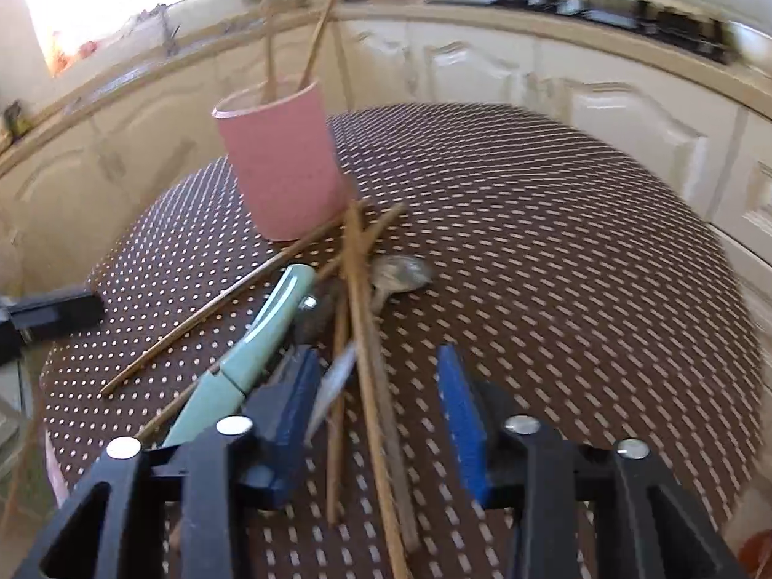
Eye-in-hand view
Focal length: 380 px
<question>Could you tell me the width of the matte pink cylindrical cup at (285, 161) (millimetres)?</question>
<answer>Looks like 81 millimetres.</answer>
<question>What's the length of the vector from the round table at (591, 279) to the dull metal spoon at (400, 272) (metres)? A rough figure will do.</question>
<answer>Somewhere around 0.13 metres.</answer>
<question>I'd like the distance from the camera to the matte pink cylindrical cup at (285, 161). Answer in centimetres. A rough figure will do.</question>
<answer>Its depth is about 26 centimetres.</answer>
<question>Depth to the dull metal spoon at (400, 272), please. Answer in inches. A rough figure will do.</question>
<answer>About 10 inches.</answer>
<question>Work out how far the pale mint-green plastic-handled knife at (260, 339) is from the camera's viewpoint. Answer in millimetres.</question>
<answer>The camera is 214 millimetres from the pale mint-green plastic-handled knife at (260, 339).</answer>
